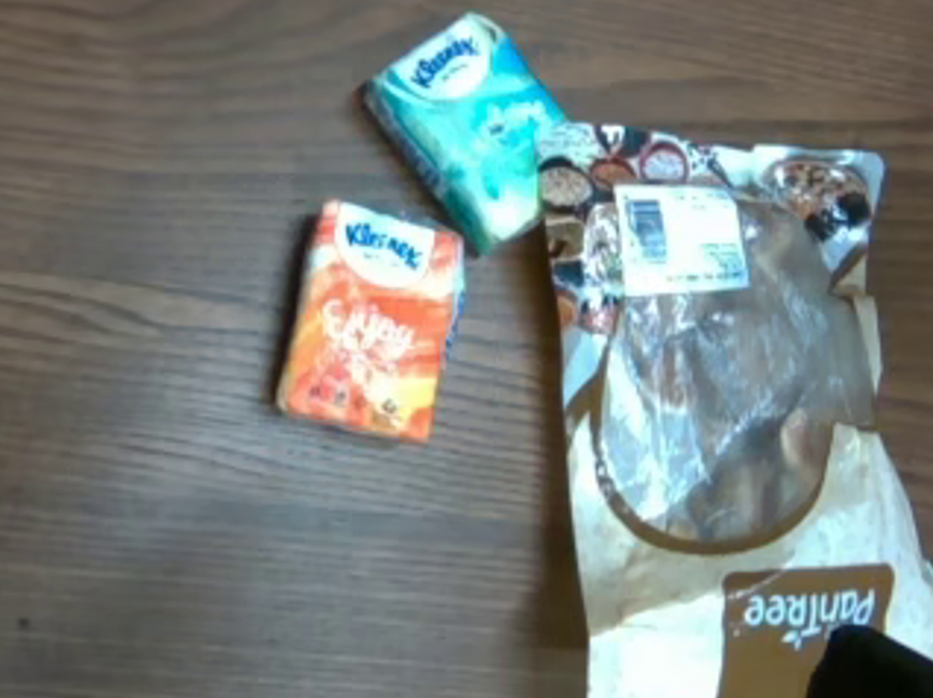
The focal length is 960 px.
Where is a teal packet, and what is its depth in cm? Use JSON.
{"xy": [465, 109], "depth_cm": 33.8}
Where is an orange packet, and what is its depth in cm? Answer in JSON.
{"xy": [382, 291], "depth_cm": 31.9}
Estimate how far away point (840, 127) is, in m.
0.408
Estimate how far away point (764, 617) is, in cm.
31.0
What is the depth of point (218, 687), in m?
0.321
